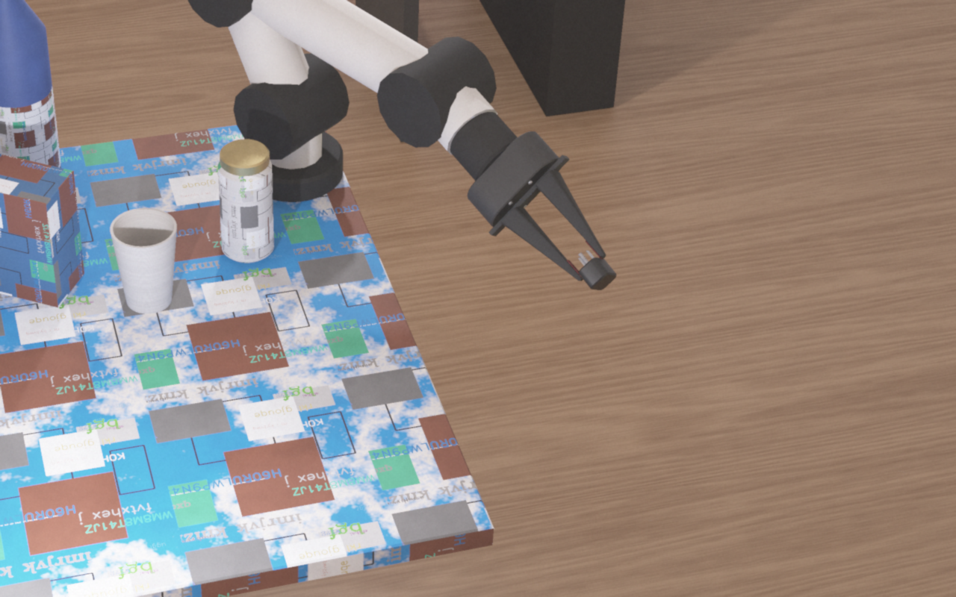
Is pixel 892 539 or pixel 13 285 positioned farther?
pixel 892 539

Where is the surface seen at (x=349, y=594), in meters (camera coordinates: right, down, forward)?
(-0.212, 0.487, 3.241)

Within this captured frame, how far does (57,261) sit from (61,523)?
1.198 ft

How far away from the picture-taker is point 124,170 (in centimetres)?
252.4

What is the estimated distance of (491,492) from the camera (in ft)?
11.276

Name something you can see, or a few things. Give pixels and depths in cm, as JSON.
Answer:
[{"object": "cup", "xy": [146, 257], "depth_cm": 224.4}]

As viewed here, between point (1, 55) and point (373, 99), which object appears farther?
point (373, 99)

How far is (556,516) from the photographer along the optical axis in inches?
133.84

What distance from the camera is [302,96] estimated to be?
95.33 inches

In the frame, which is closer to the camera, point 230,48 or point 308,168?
point 308,168

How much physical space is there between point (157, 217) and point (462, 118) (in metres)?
0.374

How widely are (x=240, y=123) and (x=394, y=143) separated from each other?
1779mm

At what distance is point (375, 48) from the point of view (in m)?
2.342

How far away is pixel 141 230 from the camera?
90.64 inches

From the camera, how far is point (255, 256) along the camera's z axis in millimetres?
2379

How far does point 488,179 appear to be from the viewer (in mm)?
2303

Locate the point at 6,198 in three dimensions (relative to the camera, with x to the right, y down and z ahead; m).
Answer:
(-0.532, -0.113, 2.226)

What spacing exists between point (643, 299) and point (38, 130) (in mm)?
1722
